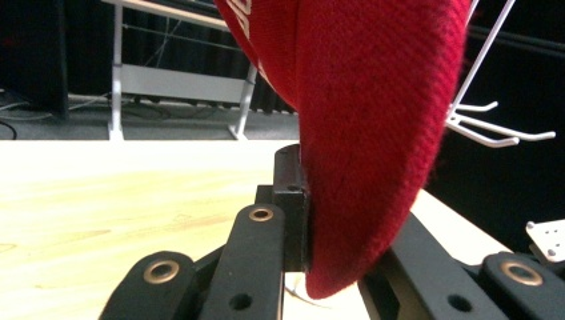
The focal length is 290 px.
From the camera, the spot at 519,114 is more distant than the spot at 128,192 by 26.6 inches.
Measured from the camera, the spot at 241,122 is 73.3 inches away.
The spot at 315,227 sits 3.4 inches from the camera.
Measured in 3D, the distance from the spot at 191,108 to the red brim at 372,120 is 86.9 inches.
In camera coordinates, the red brim at 372,120 has a depth of 2.2 inches.
The spot at 119,52 appears at a camera distance of 52.8 inches.
The spot at 372,104 and the spot at 191,108 differ in depth, and the closer of them is the spot at 372,104.
The actual distance between the spot at 519,114 and the spot at 241,122 is close to 54.7 inches.
